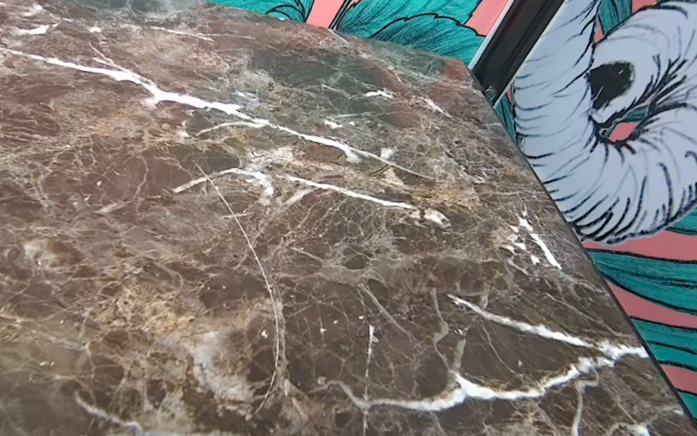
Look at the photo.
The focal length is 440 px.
For this image, determine the depth of the spot at [258, 390].
1. 6.0 centimetres 2. 17.1 centimetres 3. 29.1 centimetres 4. 10.1 centimetres
2.
The spot at [101, 141]: less than 38 centimetres from camera?
1. No 2. Yes
2.
farther from camera: the spot at [155, 376] than the spot at [402, 143]?
1. No 2. Yes
1.
How far does the spot at [37, 261] lie from the point of view of this shot?
1. 7.6 centimetres 2. 1.6 centimetres 3. 16.7 centimetres 4. 3.5 centimetres
3.
Quick one: depth of the spot at [14, 194]?
1. 5.4 centimetres 2. 18.2 centimetres 3. 33.2 centimetres 4. 9.9 centimetres
2.
What's the camera depth reading for the spot at [578, 112]?
1. 43.2 centimetres 2. 79.3 centimetres 3. 145.7 centimetres
1.
